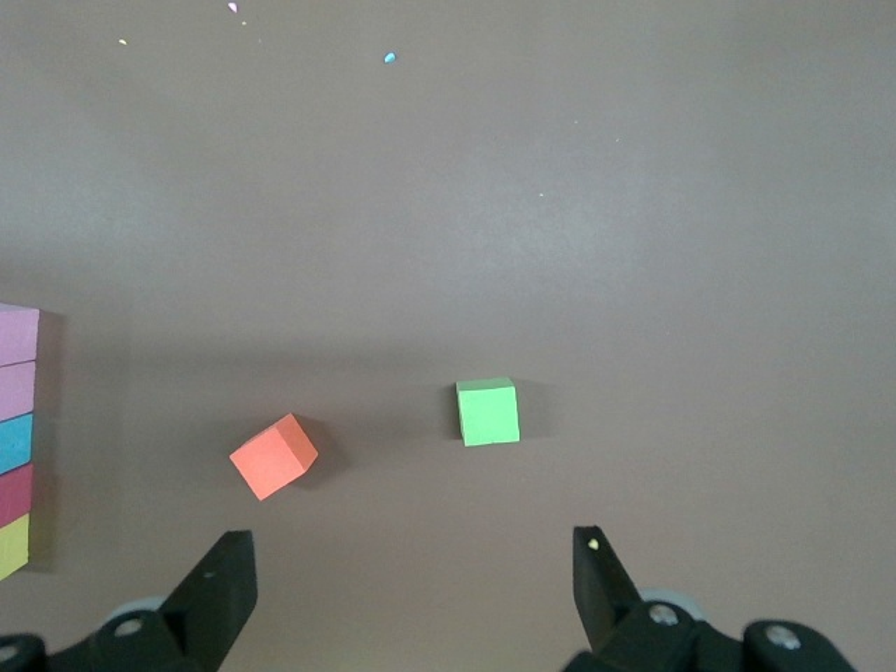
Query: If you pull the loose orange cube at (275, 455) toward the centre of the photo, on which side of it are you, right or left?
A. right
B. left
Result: A
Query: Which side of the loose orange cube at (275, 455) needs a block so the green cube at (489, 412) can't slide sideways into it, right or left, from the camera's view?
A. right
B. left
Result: A
